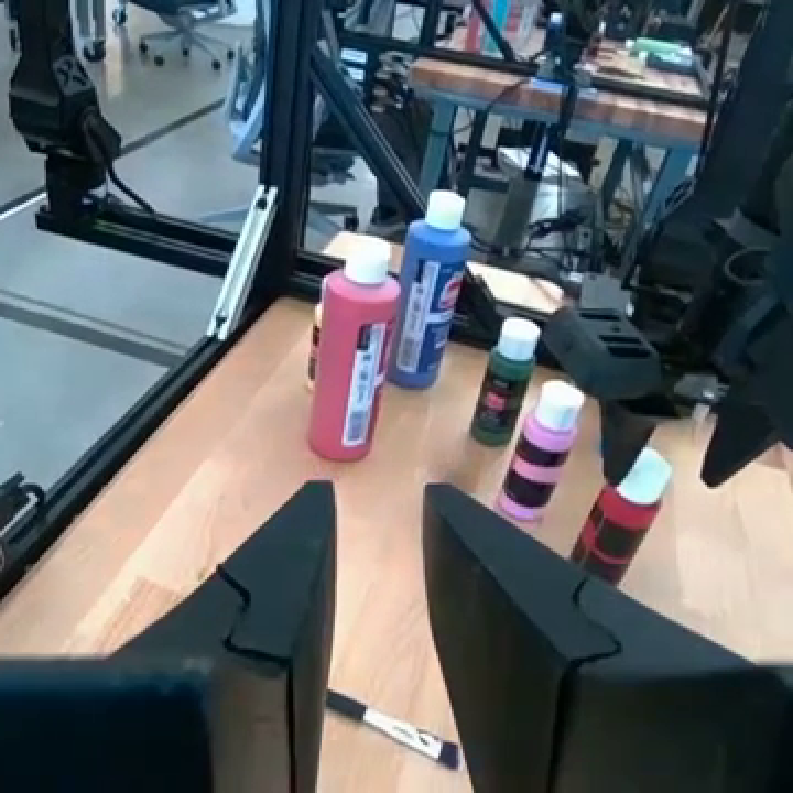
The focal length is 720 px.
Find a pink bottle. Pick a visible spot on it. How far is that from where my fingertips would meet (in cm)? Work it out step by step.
Where the fingertips would meet: at (387, 512), depth ≈ 10.9 cm
Pink bottle: at (357, 289), depth ≈ 45.8 cm
Ahead = object depth - fingertip depth = 45.8 - 10.9 = 34.9 cm
Right of the fingertips ≈ 1.5 cm
Down from the fingertips ≈ -8.3 cm
Straight-line distance = √(ahead² + right² + down²) = √(34.9² + 1.5² + (-8.3)²) = 35.9 cm
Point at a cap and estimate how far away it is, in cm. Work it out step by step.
Position in the image: (642, 487)
Opposite edges: (631, 504), (662, 458)
Size in the image = √((662 - 631)² + (504 - 458)²) = 55 px
Actual size ≈ 3.1 cm
Distance = focal length · actual size / size in the image = 720 · 3.1 / 55 = 40.6 cm
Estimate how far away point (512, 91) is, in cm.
170.4
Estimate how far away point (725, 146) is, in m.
0.515
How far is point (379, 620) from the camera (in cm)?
41.8
